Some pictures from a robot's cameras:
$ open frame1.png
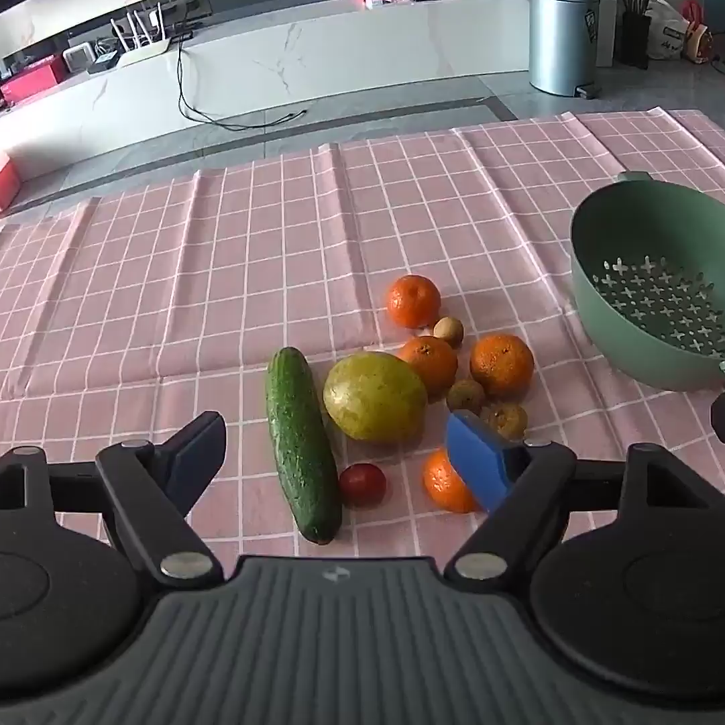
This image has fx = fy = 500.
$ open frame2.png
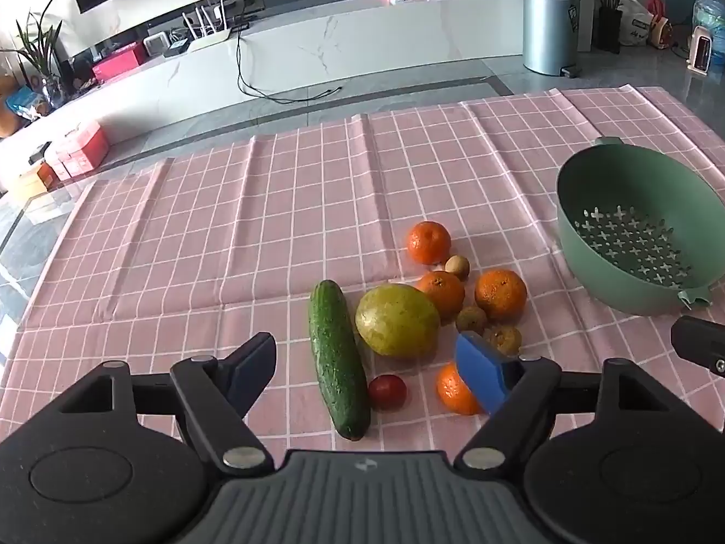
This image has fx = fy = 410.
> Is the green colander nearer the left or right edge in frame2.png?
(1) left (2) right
2
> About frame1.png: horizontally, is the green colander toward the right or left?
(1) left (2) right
2
